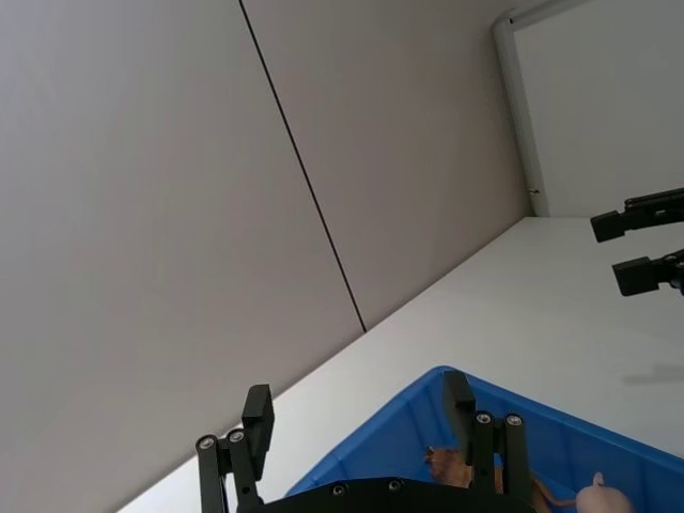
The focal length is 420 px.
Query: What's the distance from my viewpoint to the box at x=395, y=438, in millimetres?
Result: 343 mm
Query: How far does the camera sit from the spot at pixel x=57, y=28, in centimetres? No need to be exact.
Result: 39 cm
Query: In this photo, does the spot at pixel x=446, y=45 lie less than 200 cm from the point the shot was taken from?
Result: yes
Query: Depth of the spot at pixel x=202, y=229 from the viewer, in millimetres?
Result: 482 mm
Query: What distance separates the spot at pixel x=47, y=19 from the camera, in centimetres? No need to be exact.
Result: 39 cm
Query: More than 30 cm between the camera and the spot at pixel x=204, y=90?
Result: yes
